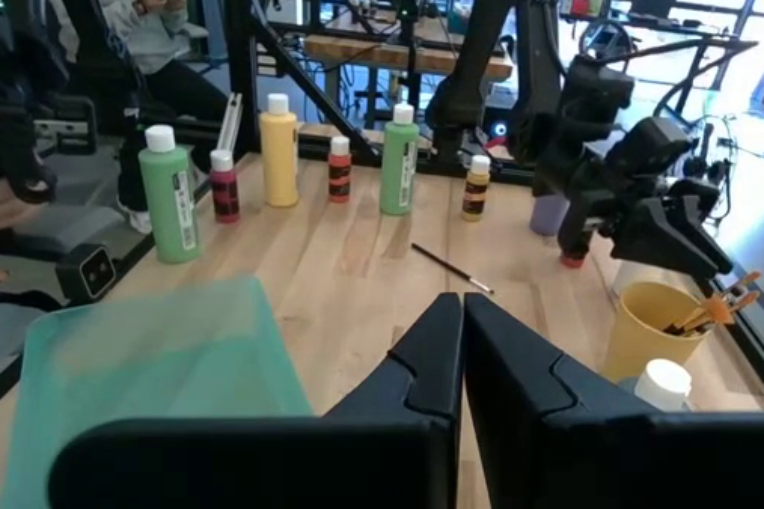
Prompt: Dragging the mouse pointer from the yellow cup located at (657,304) to the yellow bottle located at (279,119) in this image, which way would it move, left or right?
Response: Left

Prompt: If I want a cropped picture showing the yellow cup located at (657,304) without the yellow bottle located at (279,119), should I cut from the left or right side?
Response: Left

Prompt: Ranked by vertical place in the image, with rank 1 nearest the top edge, which of the green bottle located at (165,161) or the yellow cup located at (657,304) has the lower-numbered rank?
Response: The green bottle

